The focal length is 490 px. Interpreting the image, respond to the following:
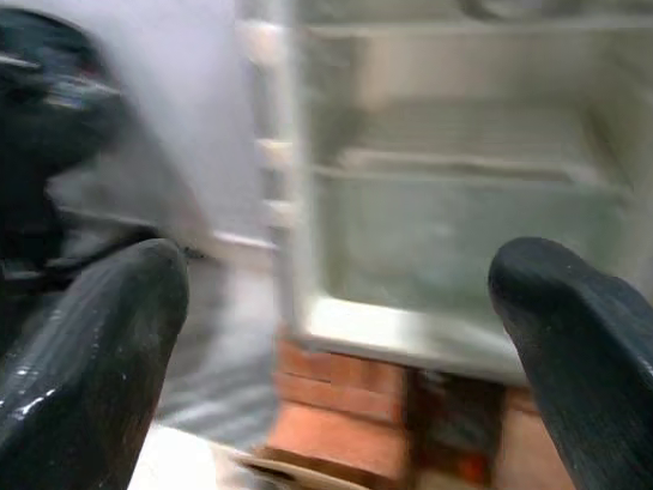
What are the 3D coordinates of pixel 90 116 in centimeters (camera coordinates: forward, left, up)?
(92.3, 45.4, 24.7)

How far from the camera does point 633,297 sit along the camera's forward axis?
0.238ft

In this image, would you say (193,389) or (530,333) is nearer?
(530,333)

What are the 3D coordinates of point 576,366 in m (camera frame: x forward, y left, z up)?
(0.074, -0.038, -0.018)

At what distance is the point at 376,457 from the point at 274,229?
15.61 inches

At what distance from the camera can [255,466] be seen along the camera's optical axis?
0.778 meters

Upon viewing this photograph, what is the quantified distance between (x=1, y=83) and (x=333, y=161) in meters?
0.588

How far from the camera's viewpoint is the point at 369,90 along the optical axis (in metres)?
0.852

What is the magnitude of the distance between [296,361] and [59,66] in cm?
77.2

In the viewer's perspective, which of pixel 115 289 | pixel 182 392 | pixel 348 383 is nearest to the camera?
pixel 115 289

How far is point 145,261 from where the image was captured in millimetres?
83

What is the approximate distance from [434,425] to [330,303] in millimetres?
299

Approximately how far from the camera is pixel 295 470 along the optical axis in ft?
2.471

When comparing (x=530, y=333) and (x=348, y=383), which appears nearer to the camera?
(x=530, y=333)

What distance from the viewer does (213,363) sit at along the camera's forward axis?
3.332ft

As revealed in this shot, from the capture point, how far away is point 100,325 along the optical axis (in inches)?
2.59

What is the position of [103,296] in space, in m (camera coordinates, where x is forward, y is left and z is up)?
(0.070, 0.032, -0.007)

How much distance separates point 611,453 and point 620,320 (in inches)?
0.72

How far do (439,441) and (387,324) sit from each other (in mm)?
256

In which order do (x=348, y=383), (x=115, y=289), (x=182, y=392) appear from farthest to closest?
1. (x=182, y=392)
2. (x=348, y=383)
3. (x=115, y=289)

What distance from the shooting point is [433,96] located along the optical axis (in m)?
0.822

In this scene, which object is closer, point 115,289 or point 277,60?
point 115,289

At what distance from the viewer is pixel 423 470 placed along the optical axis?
80.0cm
